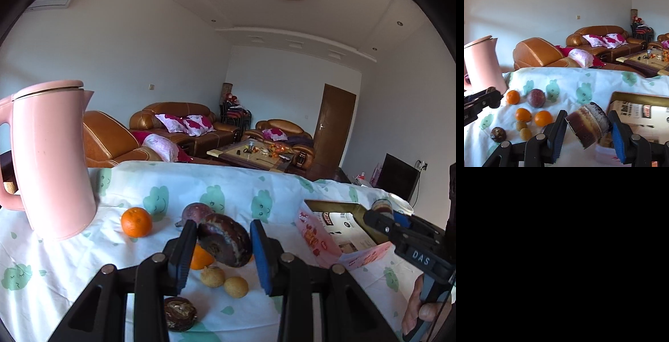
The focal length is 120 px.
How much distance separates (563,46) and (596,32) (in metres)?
0.842

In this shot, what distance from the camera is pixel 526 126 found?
0.246 meters

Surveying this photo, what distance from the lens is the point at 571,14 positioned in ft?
8.169

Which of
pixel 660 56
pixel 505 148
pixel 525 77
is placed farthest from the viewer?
pixel 660 56

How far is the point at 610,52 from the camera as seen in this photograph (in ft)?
7.045

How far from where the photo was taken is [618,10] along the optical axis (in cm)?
314.6

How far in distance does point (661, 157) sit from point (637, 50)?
10.671 ft

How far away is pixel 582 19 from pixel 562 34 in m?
0.684

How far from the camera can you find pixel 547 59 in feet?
3.863

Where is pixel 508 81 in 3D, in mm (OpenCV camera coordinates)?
(-236, -9, 454)

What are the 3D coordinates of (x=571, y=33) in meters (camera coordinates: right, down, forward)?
(0.099, -1.151, 2.676)

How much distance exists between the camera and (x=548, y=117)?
9.73 inches

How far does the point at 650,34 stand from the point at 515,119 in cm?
429.2

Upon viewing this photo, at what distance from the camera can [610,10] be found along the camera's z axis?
9.794 feet

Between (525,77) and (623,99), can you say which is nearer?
(623,99)

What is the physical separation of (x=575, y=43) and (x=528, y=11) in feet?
3.850

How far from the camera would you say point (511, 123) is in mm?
270

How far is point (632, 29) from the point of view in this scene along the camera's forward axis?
336.7cm

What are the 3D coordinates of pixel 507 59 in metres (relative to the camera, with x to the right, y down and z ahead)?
(-1.156, -0.453, 2.139)

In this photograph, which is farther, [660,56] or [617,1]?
[617,1]

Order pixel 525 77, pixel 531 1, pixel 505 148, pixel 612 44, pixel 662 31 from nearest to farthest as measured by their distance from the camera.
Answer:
1. pixel 505 148
2. pixel 525 77
3. pixel 531 1
4. pixel 612 44
5. pixel 662 31

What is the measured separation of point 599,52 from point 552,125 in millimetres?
2078

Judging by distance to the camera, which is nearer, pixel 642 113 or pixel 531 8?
pixel 642 113
